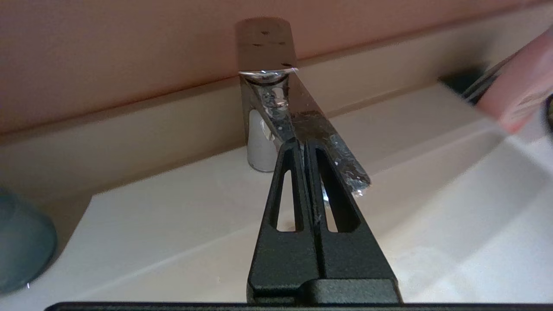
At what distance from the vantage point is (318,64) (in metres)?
0.326

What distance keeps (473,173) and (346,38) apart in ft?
0.799

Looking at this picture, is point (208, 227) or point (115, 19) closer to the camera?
point (115, 19)

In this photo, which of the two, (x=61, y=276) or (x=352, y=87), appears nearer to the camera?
(x=61, y=276)

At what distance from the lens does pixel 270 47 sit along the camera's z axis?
0.637ft

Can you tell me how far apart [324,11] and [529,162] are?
0.981 ft

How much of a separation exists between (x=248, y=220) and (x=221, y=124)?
118 mm

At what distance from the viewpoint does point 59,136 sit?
0.865 feet

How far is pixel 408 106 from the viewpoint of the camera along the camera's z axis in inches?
15.65

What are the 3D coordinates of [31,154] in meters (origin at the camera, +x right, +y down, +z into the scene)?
(-0.231, -0.004, 0.263)

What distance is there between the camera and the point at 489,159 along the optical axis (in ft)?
1.173

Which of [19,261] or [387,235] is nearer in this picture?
[19,261]

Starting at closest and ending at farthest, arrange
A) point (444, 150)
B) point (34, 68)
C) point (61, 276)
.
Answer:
point (34, 68) < point (61, 276) < point (444, 150)

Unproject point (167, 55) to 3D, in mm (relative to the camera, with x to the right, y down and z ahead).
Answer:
(-102, -98, 263)

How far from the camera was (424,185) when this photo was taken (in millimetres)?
371

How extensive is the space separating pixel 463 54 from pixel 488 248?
27.4cm

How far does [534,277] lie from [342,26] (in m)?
0.358

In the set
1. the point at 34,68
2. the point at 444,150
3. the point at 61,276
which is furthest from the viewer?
the point at 444,150

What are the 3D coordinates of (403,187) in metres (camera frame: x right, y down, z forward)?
(0.165, 0.037, 0.363)

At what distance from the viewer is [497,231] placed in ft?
1.123

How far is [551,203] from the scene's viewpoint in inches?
12.39

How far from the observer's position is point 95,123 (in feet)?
0.886

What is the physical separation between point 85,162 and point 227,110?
15.9 centimetres
